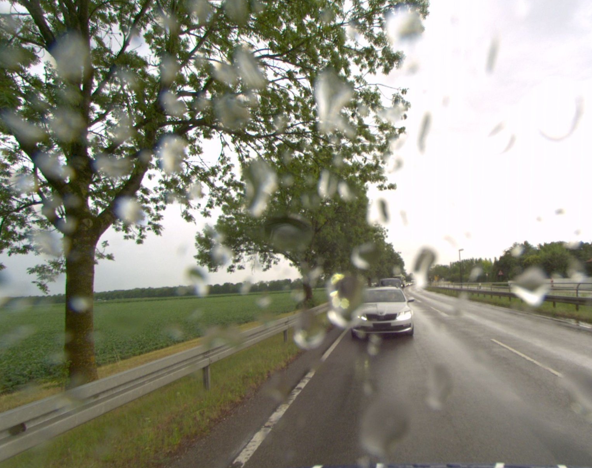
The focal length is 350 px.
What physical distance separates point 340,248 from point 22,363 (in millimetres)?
18340

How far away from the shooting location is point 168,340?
2065cm

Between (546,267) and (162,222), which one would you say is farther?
(546,267)

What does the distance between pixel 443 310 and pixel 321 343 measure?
1102cm

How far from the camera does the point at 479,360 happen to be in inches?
248

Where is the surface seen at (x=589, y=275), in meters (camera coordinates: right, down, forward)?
(34.68, 4.38, 35.13)

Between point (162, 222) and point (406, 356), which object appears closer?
point (406, 356)

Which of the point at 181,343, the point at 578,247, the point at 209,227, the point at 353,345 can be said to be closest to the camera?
the point at 353,345

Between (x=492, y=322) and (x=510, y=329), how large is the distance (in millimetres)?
1824

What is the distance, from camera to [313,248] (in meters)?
26.4

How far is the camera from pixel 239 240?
26.3 m

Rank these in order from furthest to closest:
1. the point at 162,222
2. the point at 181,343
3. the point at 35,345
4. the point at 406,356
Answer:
1. the point at 35,345
2. the point at 181,343
3. the point at 162,222
4. the point at 406,356

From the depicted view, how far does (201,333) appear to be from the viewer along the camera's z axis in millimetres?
23538

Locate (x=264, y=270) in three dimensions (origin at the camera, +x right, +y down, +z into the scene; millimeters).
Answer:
(-2365, 3225, 31717)

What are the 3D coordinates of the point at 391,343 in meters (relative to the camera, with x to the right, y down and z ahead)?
(2.57, 2.94, 8.98)

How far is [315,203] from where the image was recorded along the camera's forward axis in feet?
37.5

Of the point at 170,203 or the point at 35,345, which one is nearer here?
the point at 170,203

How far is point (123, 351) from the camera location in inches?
705

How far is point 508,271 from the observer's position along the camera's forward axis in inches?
2115

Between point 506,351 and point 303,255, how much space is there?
18948 millimetres

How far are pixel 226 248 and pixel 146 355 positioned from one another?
394 inches

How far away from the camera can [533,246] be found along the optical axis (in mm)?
56864

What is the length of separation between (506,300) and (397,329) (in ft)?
53.1
